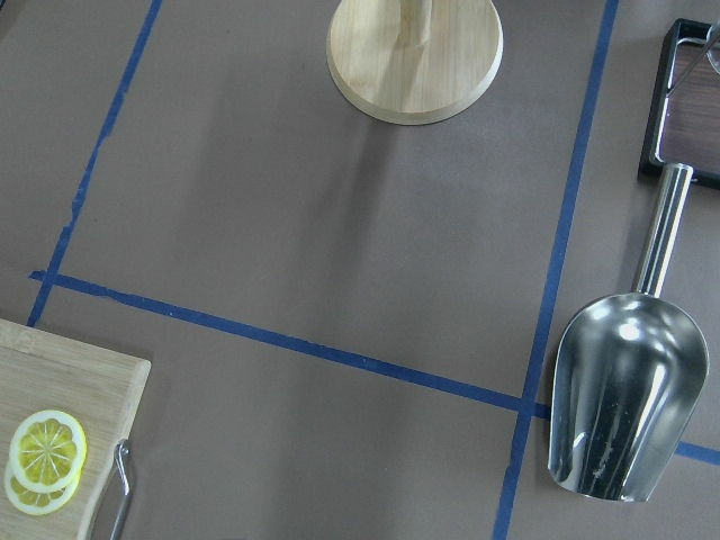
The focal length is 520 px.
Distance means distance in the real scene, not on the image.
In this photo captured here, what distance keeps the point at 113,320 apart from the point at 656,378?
412 millimetres

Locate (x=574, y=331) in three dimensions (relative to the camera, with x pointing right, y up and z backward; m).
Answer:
(0.149, -0.044, -0.365)

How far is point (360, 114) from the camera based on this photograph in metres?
0.446

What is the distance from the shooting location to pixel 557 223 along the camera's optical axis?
413 mm

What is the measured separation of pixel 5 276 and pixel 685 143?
0.569m

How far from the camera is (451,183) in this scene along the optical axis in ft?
1.400

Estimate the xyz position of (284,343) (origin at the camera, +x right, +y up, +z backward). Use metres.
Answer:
(-0.061, -0.060, -0.411)

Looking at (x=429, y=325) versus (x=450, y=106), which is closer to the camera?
(x=429, y=325)

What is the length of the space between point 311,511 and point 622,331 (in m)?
0.259

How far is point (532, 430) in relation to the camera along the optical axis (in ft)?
1.260

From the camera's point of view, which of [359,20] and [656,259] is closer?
[656,259]

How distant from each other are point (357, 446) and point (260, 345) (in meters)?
0.107

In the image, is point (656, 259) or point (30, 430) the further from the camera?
point (30, 430)

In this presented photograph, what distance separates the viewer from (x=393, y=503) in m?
0.381

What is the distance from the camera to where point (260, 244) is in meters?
0.429

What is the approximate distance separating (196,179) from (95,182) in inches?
3.56

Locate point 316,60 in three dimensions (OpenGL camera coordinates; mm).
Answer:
(-39, 184, -459)

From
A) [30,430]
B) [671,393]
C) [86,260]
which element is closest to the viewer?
[671,393]

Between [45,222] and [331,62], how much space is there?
0.282 meters

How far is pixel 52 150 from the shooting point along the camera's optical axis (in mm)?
461

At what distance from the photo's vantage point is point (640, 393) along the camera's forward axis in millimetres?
357

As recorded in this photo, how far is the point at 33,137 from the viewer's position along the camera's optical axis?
46.5 cm

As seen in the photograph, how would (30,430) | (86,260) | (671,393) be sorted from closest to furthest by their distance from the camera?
(671,393) < (30,430) < (86,260)
